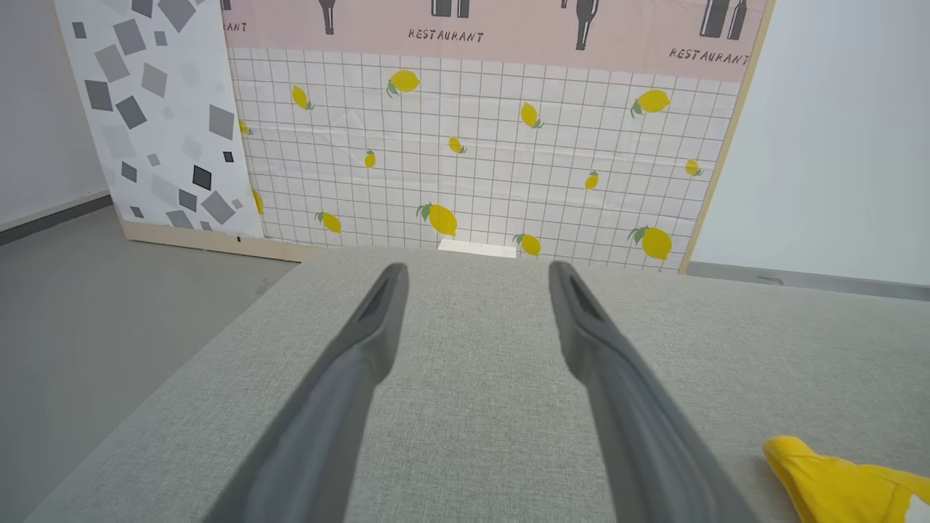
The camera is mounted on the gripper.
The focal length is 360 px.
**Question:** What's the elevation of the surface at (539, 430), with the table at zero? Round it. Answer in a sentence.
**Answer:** It's 0.00 metres up.

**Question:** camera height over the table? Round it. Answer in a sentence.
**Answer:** It's 0.22 metres up.

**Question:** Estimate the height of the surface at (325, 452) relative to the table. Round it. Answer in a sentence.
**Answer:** It's 0.16 metres up.

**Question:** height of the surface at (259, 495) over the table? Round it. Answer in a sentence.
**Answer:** Its height is 0.16 metres.

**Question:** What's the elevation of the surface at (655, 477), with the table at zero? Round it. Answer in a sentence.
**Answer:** It's 0.17 metres up.

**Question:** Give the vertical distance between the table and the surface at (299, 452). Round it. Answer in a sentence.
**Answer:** It's 0.16 metres up.

